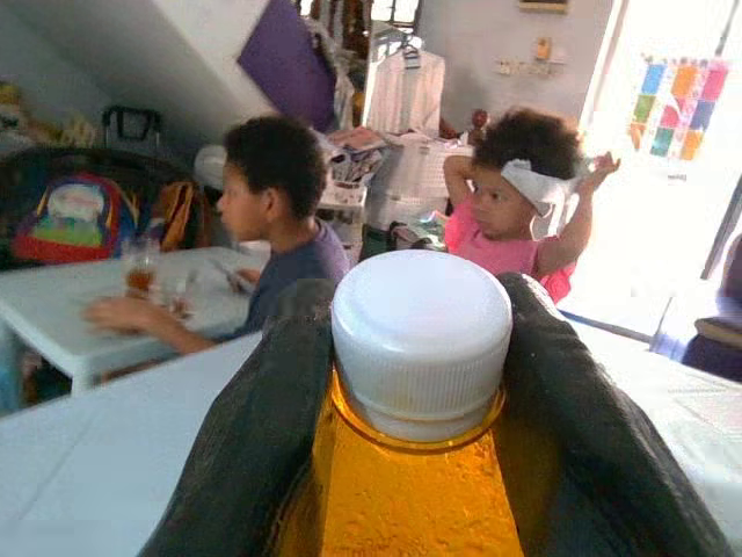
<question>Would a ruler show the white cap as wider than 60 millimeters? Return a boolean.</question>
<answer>false</answer>
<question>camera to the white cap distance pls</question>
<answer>63 millimeters</answer>
